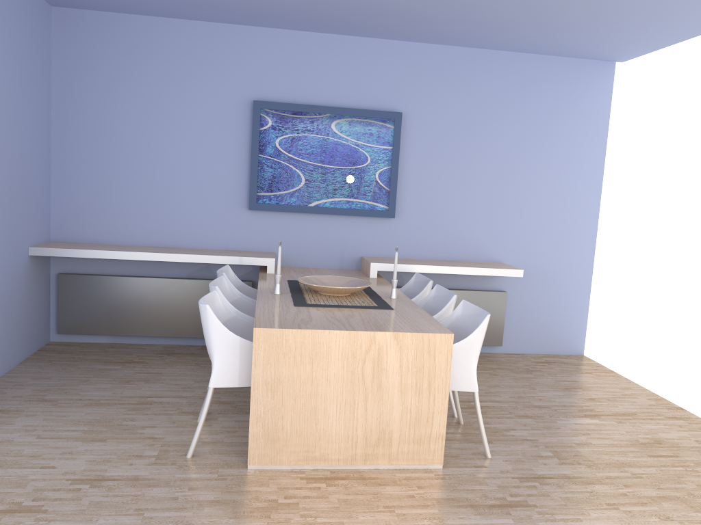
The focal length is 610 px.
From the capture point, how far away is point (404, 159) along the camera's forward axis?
5283 millimetres

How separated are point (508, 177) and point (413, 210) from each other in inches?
35.7

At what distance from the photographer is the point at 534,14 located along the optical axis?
4193mm

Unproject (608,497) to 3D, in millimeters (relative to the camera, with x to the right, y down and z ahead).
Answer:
(1255, 1145, 2957)

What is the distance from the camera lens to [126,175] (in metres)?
4.99

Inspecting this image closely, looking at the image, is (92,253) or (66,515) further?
(92,253)

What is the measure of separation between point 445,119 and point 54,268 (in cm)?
354

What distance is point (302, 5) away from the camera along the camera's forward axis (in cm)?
434

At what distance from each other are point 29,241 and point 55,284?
1.95 feet

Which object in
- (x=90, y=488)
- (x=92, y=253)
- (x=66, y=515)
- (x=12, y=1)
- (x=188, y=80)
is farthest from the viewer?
(x=188, y=80)

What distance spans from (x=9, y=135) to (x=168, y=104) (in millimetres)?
1262

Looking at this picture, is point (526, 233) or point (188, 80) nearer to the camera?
point (188, 80)

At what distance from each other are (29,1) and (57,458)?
323 cm

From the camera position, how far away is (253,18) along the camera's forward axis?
4.74 meters

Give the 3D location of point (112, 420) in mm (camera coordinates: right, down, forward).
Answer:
(-1375, 916, 3509)

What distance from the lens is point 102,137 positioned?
4.93 m

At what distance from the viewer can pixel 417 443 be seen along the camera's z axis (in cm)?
312

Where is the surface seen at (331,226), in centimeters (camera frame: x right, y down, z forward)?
(-16, -31, 527)

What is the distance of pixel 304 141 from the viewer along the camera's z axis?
5.08 metres

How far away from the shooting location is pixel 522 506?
2.82 meters

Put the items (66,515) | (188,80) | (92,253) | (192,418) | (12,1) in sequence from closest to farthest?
(66,515)
(192,418)
(12,1)
(92,253)
(188,80)

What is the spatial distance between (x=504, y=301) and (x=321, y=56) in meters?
2.68

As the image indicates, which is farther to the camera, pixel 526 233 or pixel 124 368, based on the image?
pixel 526 233
